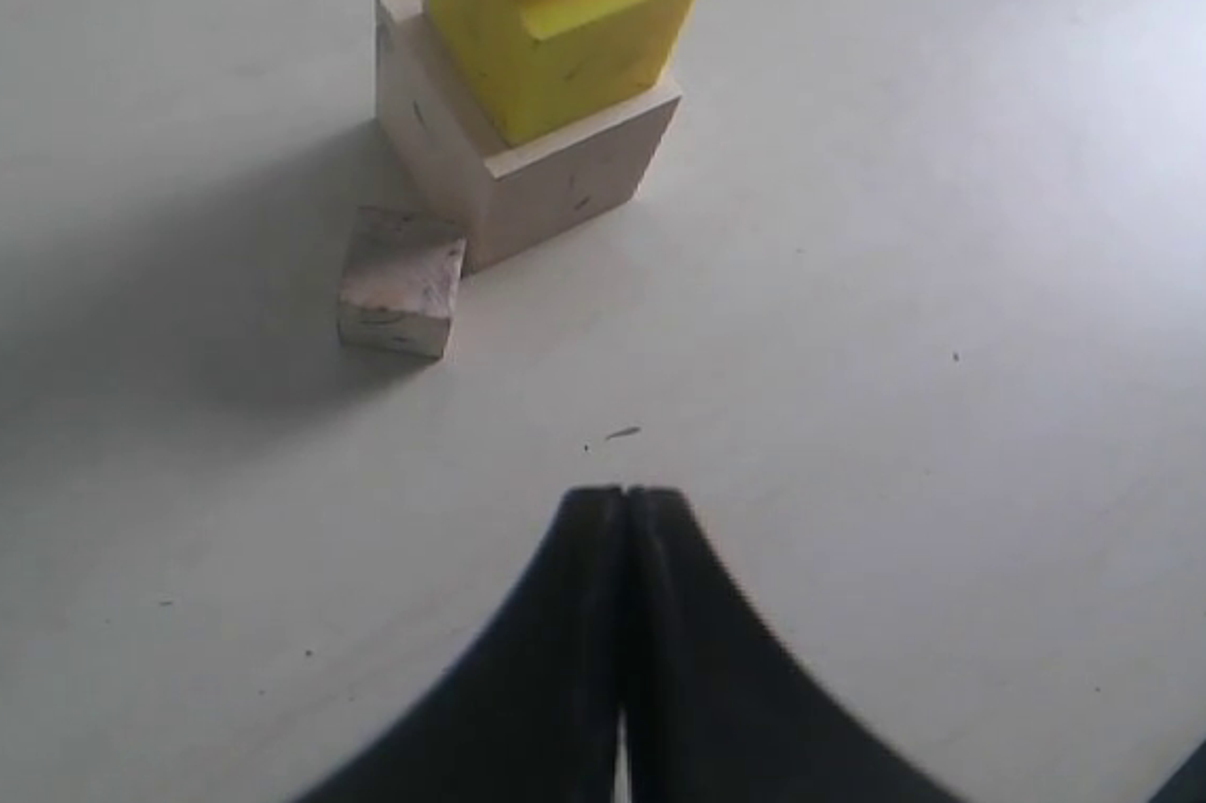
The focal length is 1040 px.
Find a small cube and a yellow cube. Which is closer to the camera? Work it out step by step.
Small cube: pixel (404, 260), depth ≈ 36.2 cm
Yellow cube: pixel (550, 45), depth ≈ 29.8 cm
Compare the depths: 29.8 < 36.2
Answer: yellow cube
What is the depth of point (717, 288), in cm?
42.9
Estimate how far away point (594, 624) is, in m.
0.087
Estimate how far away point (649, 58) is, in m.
0.340
